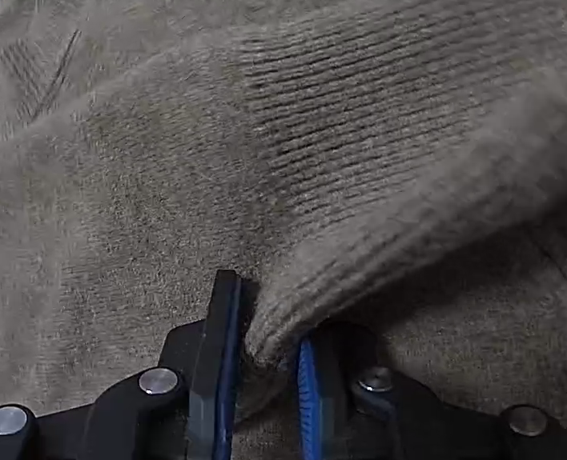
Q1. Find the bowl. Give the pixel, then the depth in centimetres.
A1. No bowl in this image.

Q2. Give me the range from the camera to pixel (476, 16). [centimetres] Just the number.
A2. 8.8

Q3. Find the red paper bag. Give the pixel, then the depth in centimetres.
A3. Not in the image.

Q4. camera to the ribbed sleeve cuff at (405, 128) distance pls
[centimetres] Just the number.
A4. 9.6

